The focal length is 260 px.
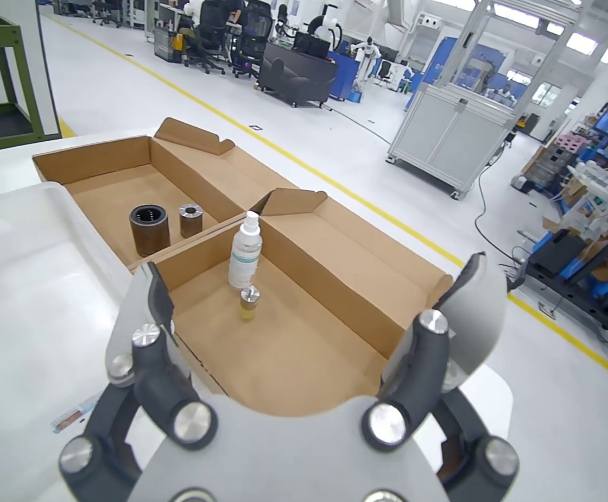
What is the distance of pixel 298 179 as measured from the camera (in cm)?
203.0

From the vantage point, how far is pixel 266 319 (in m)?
0.394

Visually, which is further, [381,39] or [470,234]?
[381,39]

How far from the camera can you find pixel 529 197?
3710mm

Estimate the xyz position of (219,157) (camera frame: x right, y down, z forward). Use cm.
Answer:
(-23.9, -26.0, 71.5)

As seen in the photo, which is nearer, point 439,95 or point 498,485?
point 498,485

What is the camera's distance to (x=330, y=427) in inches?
2.27

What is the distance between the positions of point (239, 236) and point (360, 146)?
3198mm

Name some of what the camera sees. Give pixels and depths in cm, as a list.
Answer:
- dark ringed cylinder [150, 228]: 36.6 cm
- white spray bottle [245, 257]: 36.8 cm
- smaller metal cylinder [189, 219]: 43.5 cm

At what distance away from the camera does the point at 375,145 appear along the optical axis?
11.282 ft

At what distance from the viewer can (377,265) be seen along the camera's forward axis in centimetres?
51.7

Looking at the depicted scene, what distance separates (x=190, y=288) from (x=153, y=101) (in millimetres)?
2772

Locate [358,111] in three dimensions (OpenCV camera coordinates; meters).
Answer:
(1.016, -2.663, 4.851)

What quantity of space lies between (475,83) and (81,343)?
3425 mm

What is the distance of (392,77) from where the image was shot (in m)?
6.482

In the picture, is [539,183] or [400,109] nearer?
[539,183]

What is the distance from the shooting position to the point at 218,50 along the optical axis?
387.8 centimetres

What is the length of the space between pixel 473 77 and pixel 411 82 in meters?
4.995
